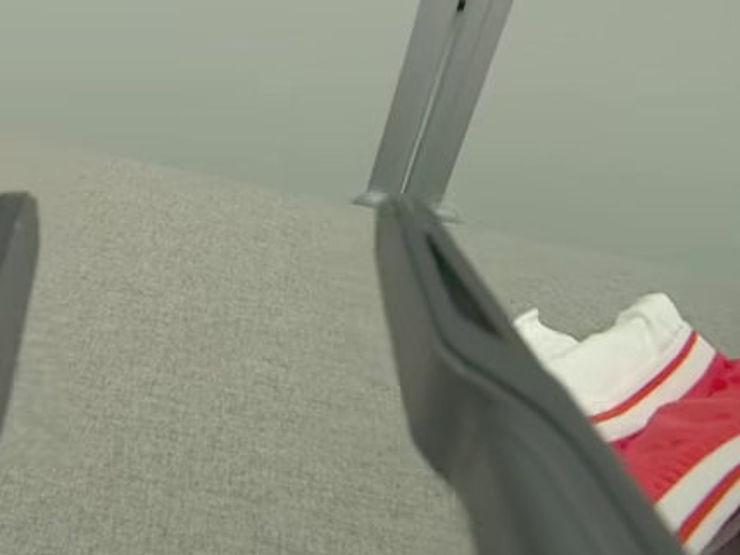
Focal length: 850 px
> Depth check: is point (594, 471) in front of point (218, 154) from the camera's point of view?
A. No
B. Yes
B.
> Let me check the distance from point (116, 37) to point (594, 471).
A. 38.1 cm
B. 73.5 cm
B.
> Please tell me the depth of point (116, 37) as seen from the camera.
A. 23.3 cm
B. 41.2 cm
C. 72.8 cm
C.
